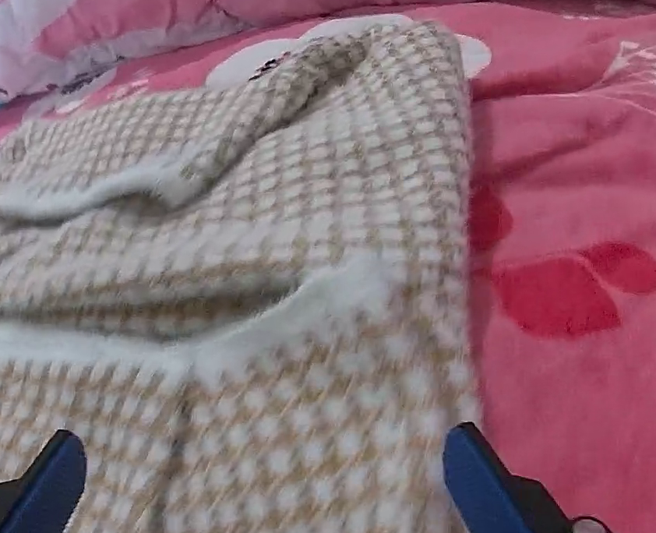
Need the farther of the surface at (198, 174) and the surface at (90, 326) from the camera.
the surface at (198, 174)
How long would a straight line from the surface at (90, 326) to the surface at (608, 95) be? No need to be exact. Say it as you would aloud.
thirty-two centimetres
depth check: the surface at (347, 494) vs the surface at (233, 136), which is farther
the surface at (233, 136)
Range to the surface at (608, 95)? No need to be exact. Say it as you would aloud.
twenty-five centimetres
